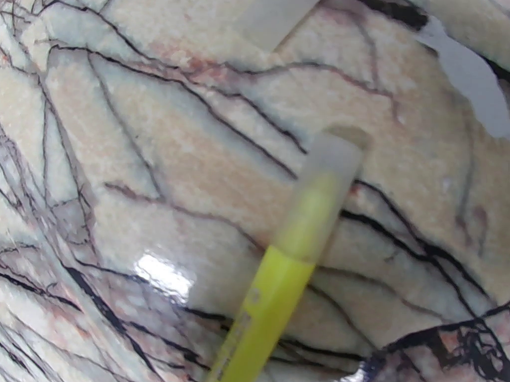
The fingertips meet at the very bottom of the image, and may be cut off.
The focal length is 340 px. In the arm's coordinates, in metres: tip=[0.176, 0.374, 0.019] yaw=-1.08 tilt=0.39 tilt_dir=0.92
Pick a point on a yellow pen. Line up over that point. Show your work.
Yellow pen: pixel (272, 289)
Going straight down, the gripper lands at: (250, 363)
Gap right in the image ≈ 0.006 m
Gap up in the image ≈ 0.025 m
Image right, in the arm's axes = (cos(yaw), sin(yaw)) = (cos(-1.08), sin(-1.08)) = (0.471, -0.882)
Image up, in the arm's axes = (-sin(yaw), cos(yaw)) = (0.882, 0.471)
Move = gap right × image right + gap up × image up = 0.006 × (0.471, -0.882) + 0.025 × (0.882, 0.471) = (0.025, 0.006) m
Target = tip + move = (0.176, 0.374) + (0.025, 0.006) = (0.201, 0.380) m
Distance to move = √(0.025² + 0.006²) = 0.026 m
Lined up before moving (within 0.02 m)? 0.026 ≥ 0.02, so no
